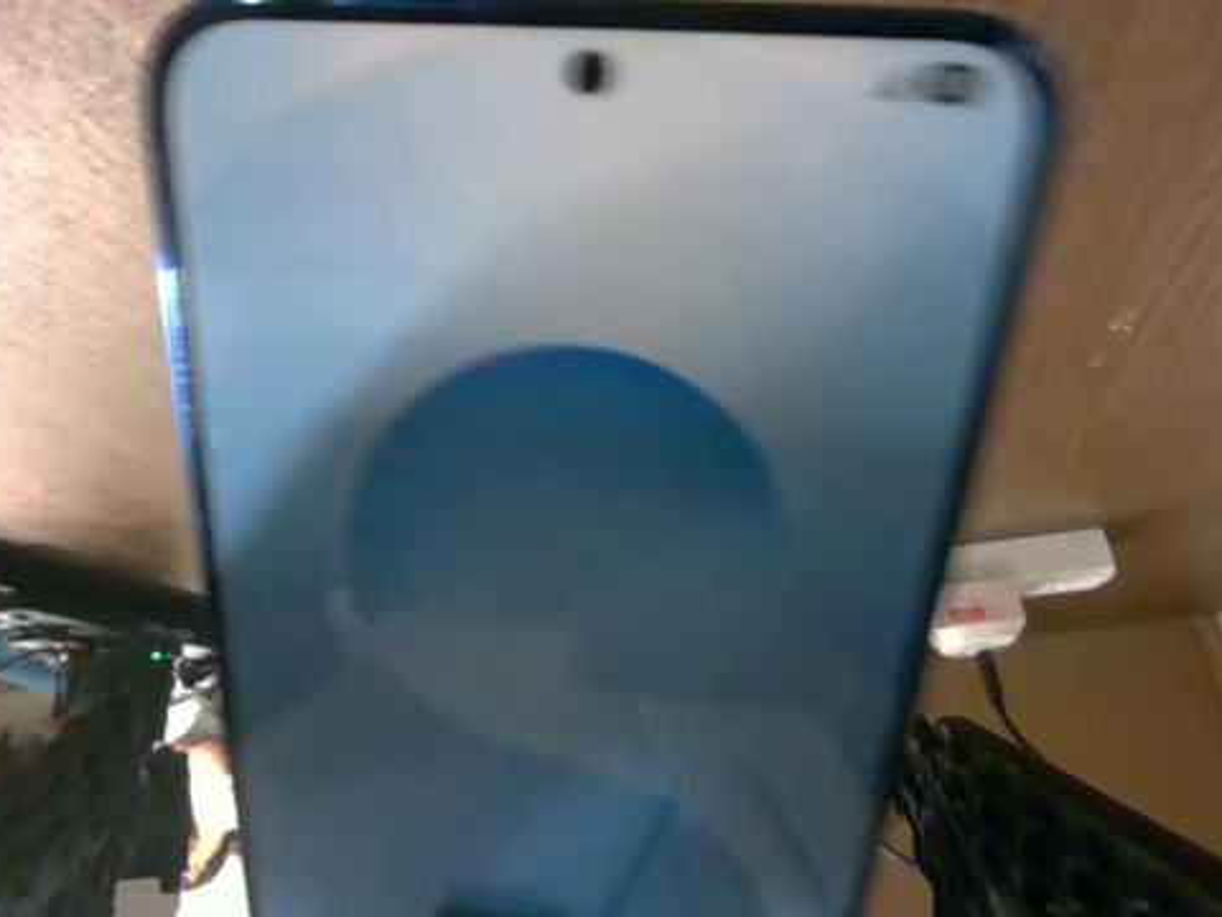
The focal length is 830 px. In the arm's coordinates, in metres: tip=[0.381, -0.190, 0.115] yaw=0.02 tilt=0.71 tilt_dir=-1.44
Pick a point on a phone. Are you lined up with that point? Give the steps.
Phone: at (591, 253)
Spot straight below the gripper: (531, 752)
Offset right in the image ≈ 0.008 m
Offset up in the image ≈ 0.046 m
Image right, in the arm's axes = (cos(yaw), sin(yaw)) = (cos(0.02), sin(0.02)) = (1.000, 0.020)
Image up, in the arm's axes = (-sin(yaw), cos(yaw)) = (-0.020, 1.000)
Move = offset right × image right + offset up × image up = 0.008 × (1.000, 0.020) + 0.046 × (-0.020, 1.000) = (0.007, 0.046) m
Goal = tip + move = (0.381, -0.190) + (0.007, 0.046) = (0.388, -0.144) m
Distance to move = √(0.007² + 0.046²) = 0.047 m
Lined up (within 0.02 m)? 0.047 ≥ 0.02, so no
